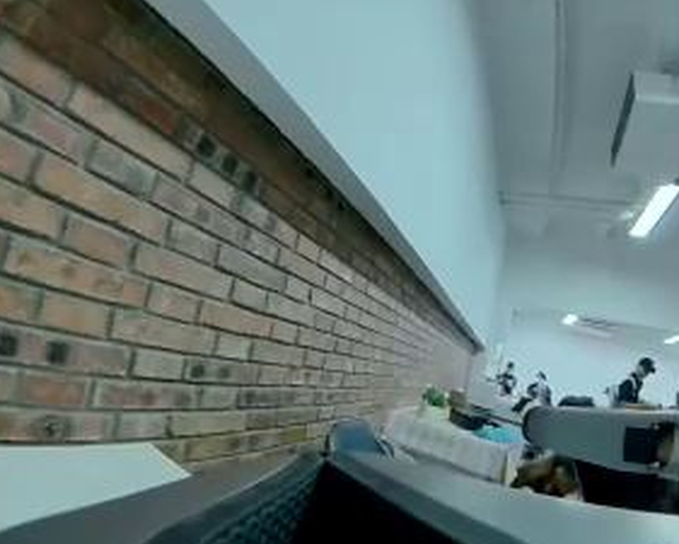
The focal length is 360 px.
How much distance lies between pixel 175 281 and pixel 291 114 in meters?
0.386

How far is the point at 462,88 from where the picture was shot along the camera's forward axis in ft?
5.626

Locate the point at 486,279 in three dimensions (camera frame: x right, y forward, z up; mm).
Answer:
(1457, 3493, -68)

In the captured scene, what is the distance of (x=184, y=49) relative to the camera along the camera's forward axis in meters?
0.562

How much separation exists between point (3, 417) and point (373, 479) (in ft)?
1.899

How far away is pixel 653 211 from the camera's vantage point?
2.902 metres

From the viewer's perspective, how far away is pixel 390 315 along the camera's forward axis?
5.423 ft

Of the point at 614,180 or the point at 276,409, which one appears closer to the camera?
the point at 276,409

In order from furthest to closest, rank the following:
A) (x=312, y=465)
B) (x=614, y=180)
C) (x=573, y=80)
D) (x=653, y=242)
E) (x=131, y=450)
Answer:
1. (x=653, y=242)
2. (x=614, y=180)
3. (x=573, y=80)
4. (x=131, y=450)
5. (x=312, y=465)

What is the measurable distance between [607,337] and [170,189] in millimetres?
6087

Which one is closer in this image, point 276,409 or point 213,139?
point 213,139

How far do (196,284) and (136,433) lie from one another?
0.307 m

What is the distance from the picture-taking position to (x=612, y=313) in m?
4.226

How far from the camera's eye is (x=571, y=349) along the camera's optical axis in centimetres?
499.9

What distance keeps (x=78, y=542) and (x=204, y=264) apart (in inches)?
26.53

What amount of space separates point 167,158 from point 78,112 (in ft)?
0.560

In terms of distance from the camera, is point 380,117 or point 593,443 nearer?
point 593,443

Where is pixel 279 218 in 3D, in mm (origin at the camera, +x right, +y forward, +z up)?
(-145, 867, 129)

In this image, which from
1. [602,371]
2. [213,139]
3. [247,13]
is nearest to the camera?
[247,13]

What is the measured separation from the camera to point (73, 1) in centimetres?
38.0

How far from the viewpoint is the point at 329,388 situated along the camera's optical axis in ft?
4.012

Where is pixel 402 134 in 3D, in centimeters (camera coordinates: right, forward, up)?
(19.4, 107.6, 42.1)

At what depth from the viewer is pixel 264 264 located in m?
0.846
